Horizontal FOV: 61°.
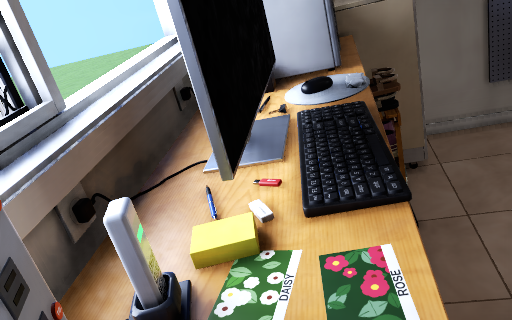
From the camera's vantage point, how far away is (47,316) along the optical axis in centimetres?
41.6

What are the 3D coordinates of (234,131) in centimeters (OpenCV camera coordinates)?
(-3.5, -4.7, 70.9)

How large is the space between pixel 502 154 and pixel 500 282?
90.2 cm

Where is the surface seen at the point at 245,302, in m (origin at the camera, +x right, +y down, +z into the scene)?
(-0.014, 0.184, 0.560)

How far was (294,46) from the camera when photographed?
1.393m

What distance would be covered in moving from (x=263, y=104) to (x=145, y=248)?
0.787 meters

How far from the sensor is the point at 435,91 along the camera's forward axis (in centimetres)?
236.7

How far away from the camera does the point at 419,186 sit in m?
2.032

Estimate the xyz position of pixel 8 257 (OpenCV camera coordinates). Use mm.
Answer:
(-217, 86, 380)

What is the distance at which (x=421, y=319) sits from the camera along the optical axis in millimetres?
472

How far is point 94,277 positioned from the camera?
69.4 centimetres

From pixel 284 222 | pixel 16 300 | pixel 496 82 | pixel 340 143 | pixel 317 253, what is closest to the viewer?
pixel 16 300

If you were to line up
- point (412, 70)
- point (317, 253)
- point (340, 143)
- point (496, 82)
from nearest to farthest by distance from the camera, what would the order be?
point (317, 253) → point (340, 143) → point (412, 70) → point (496, 82)

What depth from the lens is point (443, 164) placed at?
7.066 feet

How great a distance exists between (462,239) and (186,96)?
45.50 inches

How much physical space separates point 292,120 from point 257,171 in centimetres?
26.4

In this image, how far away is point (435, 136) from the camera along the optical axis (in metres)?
2.439

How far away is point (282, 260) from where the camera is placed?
0.618 metres

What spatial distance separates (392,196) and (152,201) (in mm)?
477

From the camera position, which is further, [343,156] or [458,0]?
[458,0]

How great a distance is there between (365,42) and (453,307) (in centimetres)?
110.8

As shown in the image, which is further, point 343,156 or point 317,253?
point 343,156

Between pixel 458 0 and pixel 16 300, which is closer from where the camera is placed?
pixel 16 300
